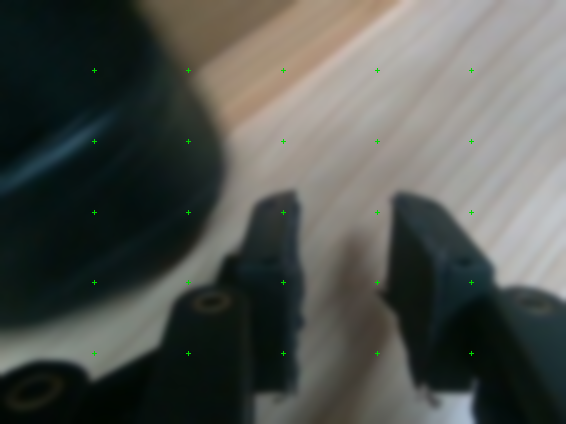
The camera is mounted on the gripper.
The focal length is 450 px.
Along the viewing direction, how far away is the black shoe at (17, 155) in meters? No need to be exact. approximately 0.07 m
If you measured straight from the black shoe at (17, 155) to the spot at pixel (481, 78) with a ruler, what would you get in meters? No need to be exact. approximately 0.14 m
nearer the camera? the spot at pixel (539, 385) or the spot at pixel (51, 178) the spot at pixel (539, 385)
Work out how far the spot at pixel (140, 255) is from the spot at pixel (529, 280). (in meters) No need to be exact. approximately 0.10 m
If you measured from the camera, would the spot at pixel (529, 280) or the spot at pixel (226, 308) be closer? the spot at pixel (226, 308)
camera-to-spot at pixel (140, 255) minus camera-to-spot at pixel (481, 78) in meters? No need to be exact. approximately -0.05 m
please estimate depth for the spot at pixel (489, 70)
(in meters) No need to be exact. approximately 0.15 m
